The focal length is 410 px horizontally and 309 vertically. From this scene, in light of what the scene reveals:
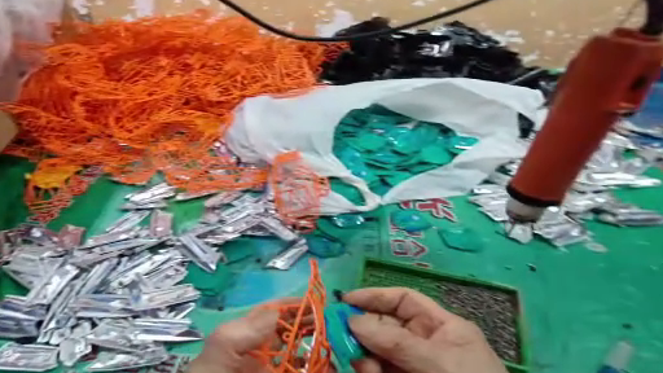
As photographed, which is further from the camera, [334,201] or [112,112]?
[112,112]

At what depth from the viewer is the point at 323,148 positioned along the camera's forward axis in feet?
1.828

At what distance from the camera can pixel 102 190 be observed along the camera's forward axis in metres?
0.543

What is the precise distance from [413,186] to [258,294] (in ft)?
0.868

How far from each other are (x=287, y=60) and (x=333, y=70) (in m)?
0.103

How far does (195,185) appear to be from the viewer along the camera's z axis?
557mm

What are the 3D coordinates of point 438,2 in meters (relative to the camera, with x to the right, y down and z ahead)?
(0.230, -0.514, 0.834)

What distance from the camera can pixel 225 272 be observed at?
0.445 m

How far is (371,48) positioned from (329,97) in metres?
0.295

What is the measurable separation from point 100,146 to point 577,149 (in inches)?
23.45

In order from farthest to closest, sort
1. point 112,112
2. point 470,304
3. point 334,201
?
point 112,112, point 334,201, point 470,304

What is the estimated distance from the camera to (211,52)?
0.702 metres

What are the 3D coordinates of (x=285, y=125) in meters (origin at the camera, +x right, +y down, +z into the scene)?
(-0.062, -0.109, 0.546)

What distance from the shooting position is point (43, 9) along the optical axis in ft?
2.004

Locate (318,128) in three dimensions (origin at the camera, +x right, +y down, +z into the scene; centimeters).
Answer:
(-1.7, -10.3, 54.1)

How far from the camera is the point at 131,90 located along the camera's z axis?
0.620 m

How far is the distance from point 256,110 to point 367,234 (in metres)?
0.283

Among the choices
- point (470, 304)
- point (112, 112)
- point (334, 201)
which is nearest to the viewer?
point (470, 304)

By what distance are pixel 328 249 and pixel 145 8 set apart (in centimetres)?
86.6

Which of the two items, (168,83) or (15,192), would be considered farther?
(168,83)

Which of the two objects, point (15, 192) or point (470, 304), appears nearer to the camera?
point (470, 304)

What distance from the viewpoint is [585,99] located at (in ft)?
1.003

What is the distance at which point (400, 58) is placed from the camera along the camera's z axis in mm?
765
